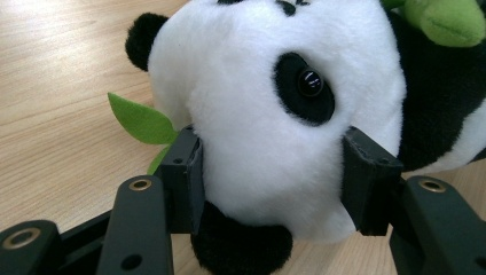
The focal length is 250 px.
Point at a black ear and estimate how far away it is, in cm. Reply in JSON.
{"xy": [143, 30], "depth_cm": 12.9}
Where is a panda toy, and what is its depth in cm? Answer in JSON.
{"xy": [275, 72], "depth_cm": 9.8}
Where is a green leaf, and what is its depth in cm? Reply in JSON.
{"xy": [142, 120], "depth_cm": 14.0}
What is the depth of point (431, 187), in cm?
6.6
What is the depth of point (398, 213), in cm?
6.7
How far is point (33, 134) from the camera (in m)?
0.138
